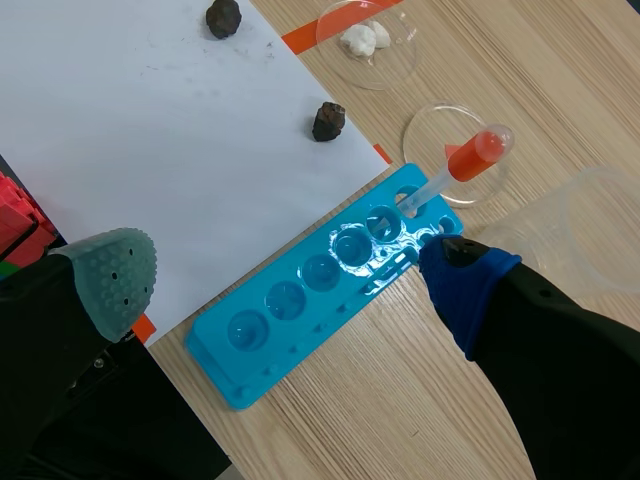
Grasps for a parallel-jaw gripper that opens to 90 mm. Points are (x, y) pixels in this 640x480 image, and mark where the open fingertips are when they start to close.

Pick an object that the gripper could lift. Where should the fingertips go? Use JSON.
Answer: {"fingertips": [[301, 112], [353, 139]]}

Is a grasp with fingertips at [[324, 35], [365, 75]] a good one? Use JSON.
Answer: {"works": false, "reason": "slips"}

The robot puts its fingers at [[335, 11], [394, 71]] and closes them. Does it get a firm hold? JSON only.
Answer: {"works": true}

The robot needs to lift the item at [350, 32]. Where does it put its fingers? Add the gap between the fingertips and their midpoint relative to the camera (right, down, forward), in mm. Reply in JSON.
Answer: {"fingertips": [[345, 21], [384, 61]], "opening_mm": 48, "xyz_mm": [32, -167, 330]}

